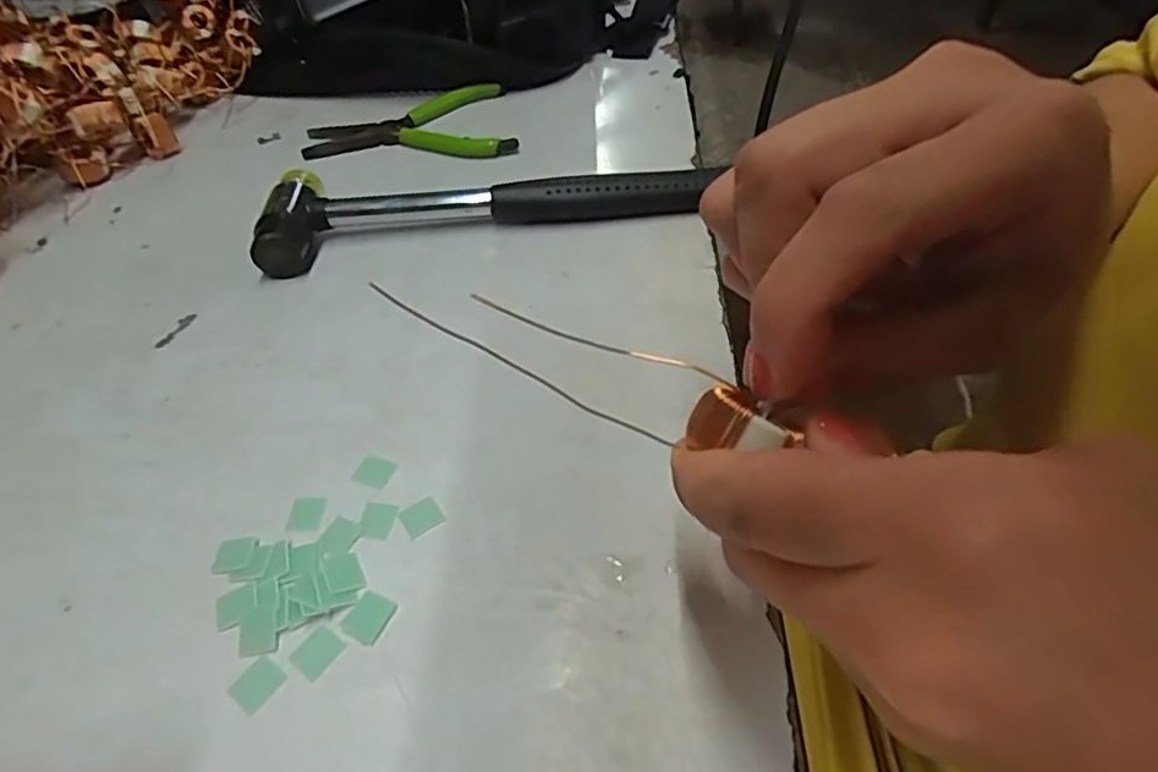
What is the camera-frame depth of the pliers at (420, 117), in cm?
39.1
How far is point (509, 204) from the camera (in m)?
0.31
